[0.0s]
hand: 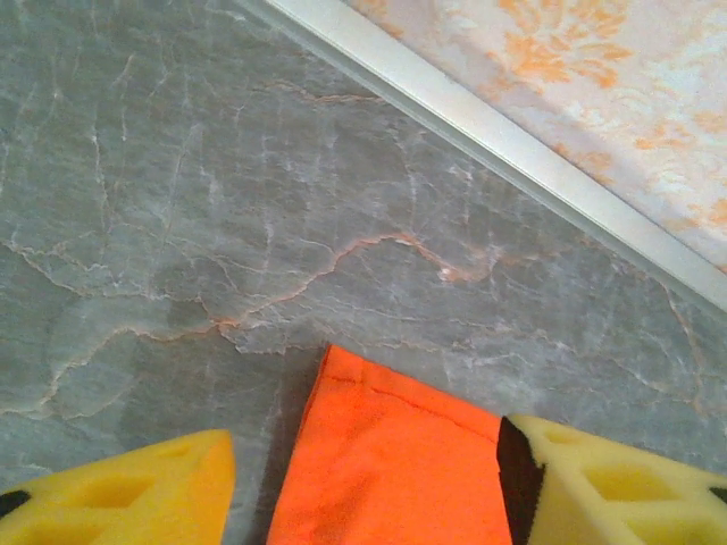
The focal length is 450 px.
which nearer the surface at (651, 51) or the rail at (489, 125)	The surface at (651, 51).
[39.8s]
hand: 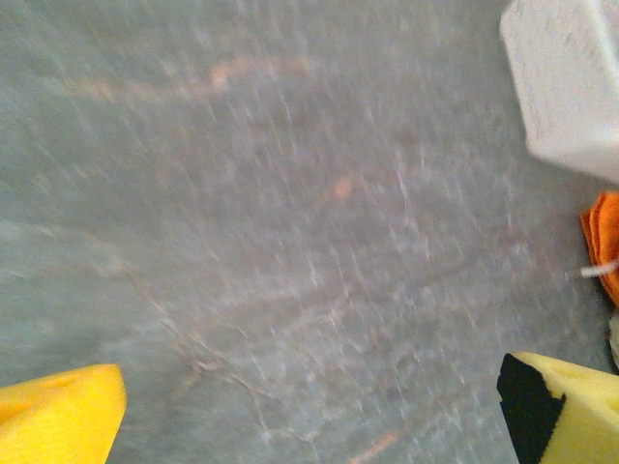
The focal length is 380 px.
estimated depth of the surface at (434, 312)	28.6 centimeters.
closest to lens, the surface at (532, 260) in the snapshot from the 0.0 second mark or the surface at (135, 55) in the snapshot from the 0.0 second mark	The surface at (135, 55) in the snapshot from the 0.0 second mark.
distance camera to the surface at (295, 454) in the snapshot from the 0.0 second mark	17.4 centimeters.
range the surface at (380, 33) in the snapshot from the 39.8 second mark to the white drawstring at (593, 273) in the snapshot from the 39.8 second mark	33.7 centimeters.
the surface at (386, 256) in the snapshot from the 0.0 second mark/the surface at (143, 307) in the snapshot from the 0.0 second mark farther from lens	The surface at (386, 256) in the snapshot from the 0.0 second mark.
